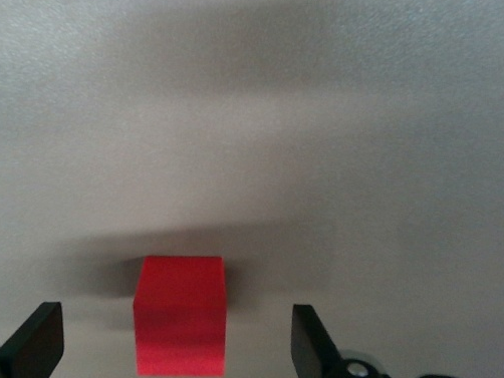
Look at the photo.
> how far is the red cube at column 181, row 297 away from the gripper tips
34 mm
